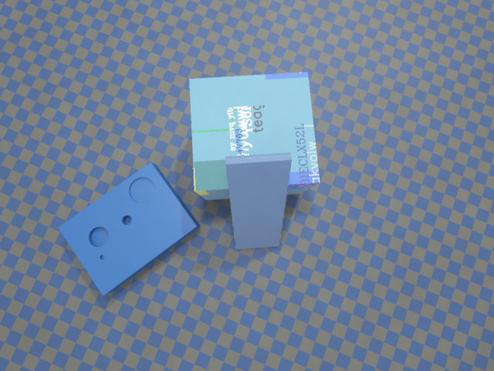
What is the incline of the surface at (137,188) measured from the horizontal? 0 deg
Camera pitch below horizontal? 82 deg
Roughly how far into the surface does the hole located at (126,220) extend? 0.01 metres
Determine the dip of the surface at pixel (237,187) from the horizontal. 60 deg
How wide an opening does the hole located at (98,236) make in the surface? 0.02 metres
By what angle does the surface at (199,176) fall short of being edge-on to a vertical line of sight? 90 deg
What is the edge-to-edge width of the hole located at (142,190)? 0.03 metres
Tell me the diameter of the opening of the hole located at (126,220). 0.01 metres
